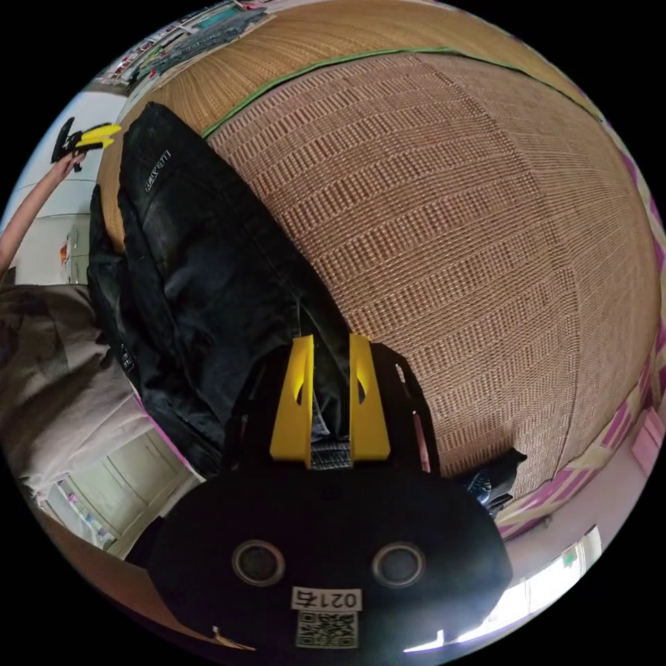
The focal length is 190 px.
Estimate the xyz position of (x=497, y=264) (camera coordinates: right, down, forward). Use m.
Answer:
(0.160, -0.073, 0.145)

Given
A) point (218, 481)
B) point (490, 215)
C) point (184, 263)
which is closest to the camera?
point (218, 481)

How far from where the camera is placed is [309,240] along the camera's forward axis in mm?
170

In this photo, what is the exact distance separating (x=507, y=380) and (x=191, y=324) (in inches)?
15.79

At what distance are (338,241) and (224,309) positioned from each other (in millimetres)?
147

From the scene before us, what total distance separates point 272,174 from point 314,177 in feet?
0.158

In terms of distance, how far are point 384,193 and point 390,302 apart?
0.336ft

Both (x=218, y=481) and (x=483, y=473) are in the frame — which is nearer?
(x=218, y=481)

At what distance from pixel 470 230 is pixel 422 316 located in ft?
0.321

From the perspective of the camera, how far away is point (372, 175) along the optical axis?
0.466 ft

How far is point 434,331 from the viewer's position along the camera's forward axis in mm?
174

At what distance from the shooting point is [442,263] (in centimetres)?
15.6

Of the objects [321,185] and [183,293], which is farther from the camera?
[183,293]

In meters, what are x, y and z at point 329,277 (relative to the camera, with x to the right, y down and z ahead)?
(-0.006, -0.058, 0.177)

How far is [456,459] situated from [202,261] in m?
0.418

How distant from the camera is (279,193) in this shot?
0.160 meters

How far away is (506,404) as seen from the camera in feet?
0.600

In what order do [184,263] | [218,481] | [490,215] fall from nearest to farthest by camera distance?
[218,481] → [490,215] → [184,263]

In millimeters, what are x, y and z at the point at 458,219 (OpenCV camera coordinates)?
(115, -111, 141)

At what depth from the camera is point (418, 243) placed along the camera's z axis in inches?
6.08

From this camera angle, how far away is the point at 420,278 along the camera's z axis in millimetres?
163

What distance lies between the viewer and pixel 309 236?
6.63 inches
